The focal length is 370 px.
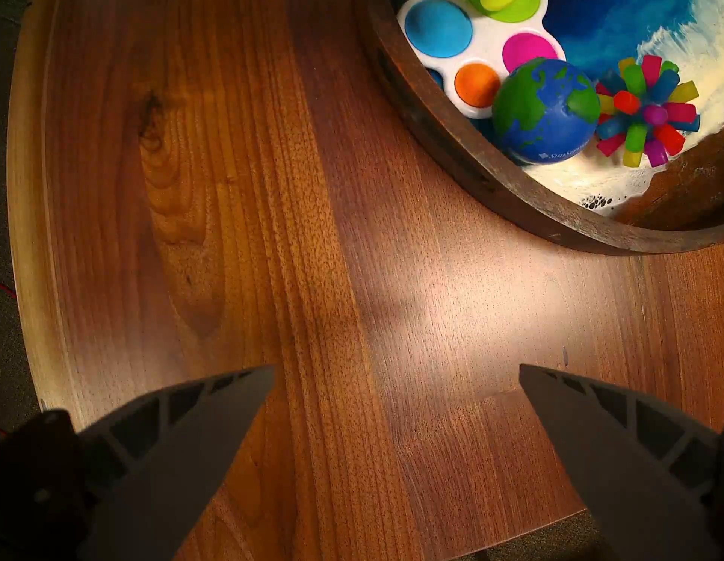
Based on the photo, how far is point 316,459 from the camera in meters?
0.26

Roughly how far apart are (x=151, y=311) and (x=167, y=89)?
0.16 metres

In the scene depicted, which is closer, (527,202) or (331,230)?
(527,202)

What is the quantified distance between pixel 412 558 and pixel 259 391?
0.802ft

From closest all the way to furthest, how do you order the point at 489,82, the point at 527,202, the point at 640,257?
the point at 527,202 → the point at 489,82 → the point at 640,257

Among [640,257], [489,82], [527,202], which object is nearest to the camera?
[527,202]

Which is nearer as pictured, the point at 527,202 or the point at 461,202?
the point at 527,202

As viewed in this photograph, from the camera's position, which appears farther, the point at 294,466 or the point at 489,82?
the point at 294,466

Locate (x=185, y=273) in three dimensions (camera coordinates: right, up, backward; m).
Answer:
(-0.124, 0.005, -0.257)

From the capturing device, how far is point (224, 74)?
25.5 cm

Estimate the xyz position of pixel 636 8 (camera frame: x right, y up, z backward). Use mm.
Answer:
(228, 231, -237)

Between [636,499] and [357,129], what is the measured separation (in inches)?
10.00

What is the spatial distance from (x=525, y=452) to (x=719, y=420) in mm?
197

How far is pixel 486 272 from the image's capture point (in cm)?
25.5

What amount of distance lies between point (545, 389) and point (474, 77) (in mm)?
222

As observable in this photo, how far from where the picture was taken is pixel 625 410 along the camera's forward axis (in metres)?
0.07

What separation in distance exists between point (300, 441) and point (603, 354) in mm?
235

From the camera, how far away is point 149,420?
77 millimetres

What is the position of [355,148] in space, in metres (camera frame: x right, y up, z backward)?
(-0.006, 0.094, -0.255)

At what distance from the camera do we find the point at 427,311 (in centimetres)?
25.6

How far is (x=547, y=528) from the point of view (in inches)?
41.16

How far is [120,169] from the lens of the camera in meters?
0.26

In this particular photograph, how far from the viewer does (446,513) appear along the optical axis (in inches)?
10.11
